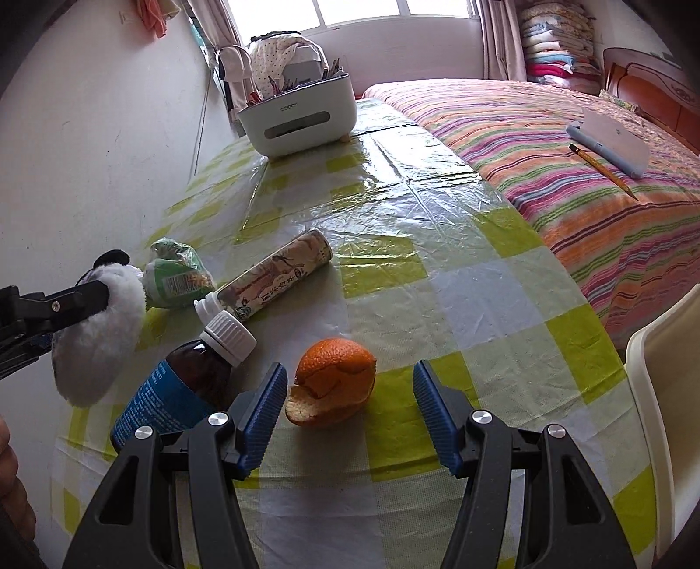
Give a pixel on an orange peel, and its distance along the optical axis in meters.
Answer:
[333,385], 0.106 meters

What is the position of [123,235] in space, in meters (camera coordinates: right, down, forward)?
(-0.627, -0.172, 0.530)

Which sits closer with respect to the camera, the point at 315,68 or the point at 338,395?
the point at 338,395

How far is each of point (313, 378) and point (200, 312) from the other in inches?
4.03

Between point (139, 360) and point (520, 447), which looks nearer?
point (520, 447)

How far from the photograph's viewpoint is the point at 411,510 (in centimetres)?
8.7

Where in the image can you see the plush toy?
(101,333)

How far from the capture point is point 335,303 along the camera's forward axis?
0.175 meters

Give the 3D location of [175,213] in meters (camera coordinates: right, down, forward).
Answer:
(-0.342, -0.165, 0.427)

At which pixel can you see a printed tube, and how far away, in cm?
(271, 276), 17.4 cm

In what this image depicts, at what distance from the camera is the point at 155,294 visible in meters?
0.185

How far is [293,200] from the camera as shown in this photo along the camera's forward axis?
0.969 feet

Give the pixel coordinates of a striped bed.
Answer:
(510, 157)

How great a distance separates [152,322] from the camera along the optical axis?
0.217 m

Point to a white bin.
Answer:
(665, 394)

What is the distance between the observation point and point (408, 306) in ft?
0.522

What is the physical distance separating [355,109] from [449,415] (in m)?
0.469

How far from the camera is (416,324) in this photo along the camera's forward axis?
0.150 m

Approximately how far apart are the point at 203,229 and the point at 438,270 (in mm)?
307

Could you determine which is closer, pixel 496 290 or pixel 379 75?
pixel 496 290

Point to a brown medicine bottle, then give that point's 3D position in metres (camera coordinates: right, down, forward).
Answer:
(188, 385), at (-0.087, 0.047, 0.120)

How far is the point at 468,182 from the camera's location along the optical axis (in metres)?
0.239

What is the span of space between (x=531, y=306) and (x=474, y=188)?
147 millimetres
